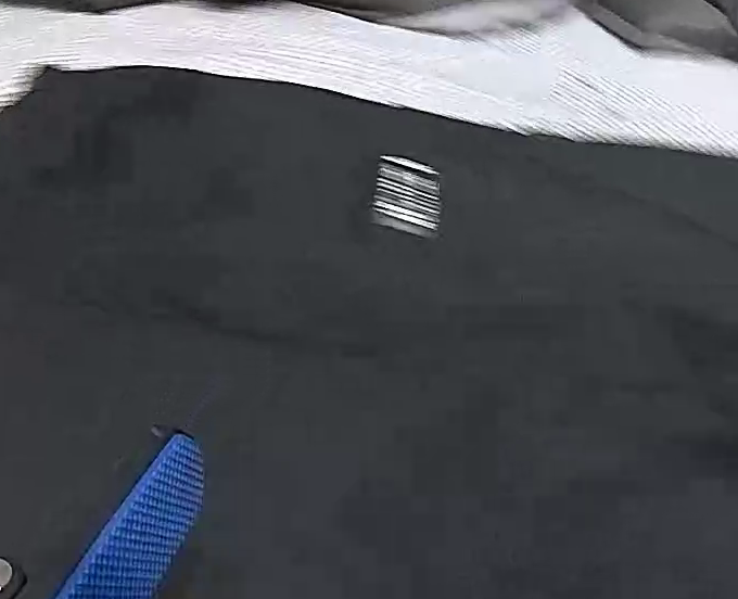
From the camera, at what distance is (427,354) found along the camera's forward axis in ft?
0.879

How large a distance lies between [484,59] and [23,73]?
0.426 meters

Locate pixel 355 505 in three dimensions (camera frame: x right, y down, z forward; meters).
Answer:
(-0.006, 0.064, 0.206)

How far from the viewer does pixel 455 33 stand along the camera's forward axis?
67.4cm

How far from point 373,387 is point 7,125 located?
0.290 m

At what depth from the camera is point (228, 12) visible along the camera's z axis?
0.627 metres

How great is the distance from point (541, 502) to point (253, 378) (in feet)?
0.359

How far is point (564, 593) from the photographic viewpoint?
188 mm

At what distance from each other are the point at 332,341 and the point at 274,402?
4.1cm

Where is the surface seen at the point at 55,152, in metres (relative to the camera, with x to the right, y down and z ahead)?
(-0.180, -0.078, 0.348)

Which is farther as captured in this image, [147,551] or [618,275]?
[618,275]

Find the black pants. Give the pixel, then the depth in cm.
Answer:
[456,384], 25.6 cm

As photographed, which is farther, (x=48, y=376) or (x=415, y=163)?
(x=415, y=163)

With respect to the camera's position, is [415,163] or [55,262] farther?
[415,163]

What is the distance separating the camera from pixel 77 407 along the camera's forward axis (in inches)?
8.55

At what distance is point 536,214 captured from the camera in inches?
14.52

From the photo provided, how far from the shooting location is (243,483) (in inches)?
8.10

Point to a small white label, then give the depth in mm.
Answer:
(407, 196), 366 mm

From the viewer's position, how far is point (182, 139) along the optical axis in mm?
380
